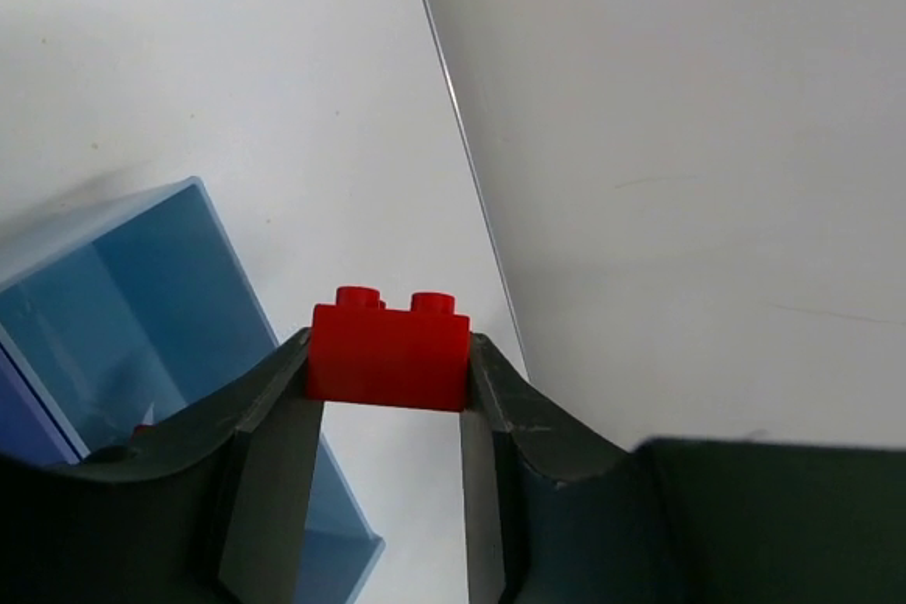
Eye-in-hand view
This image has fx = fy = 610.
Euclidean distance, fingertips → the light blue bin seen at <143, 318>, in cm? Round it.
The fingertips are 14 cm from the light blue bin seen at <143, 318>.
